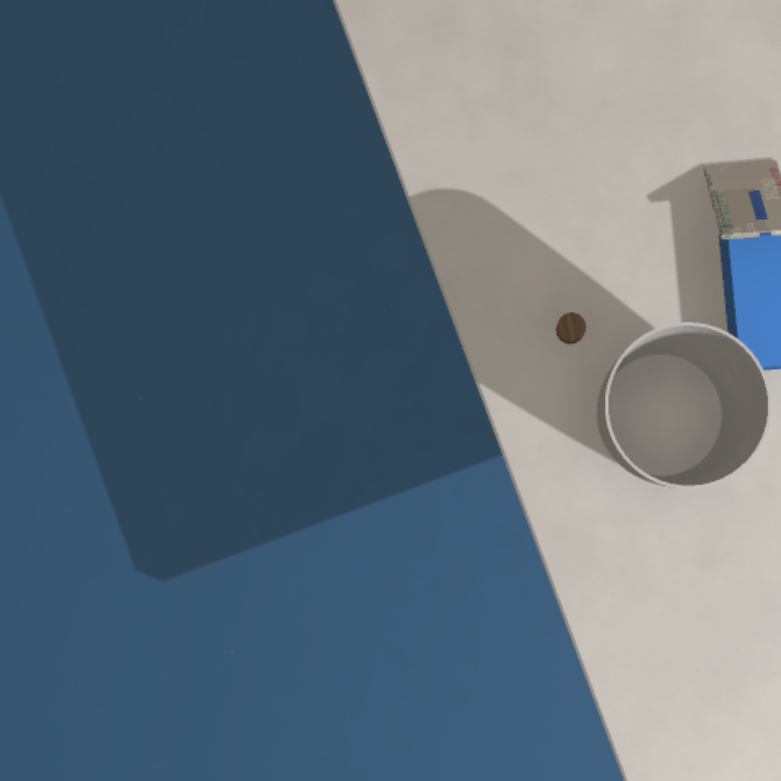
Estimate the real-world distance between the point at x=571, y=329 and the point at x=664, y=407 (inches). 3.6
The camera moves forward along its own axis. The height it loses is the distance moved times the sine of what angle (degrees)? 85
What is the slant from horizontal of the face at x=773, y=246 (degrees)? 0
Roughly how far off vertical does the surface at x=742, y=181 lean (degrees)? 49
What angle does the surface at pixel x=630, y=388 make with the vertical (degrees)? 90
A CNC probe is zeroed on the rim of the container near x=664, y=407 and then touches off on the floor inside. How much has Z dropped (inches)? 6.4
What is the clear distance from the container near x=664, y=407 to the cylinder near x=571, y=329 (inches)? 1.3
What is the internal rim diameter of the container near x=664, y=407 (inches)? 3.9
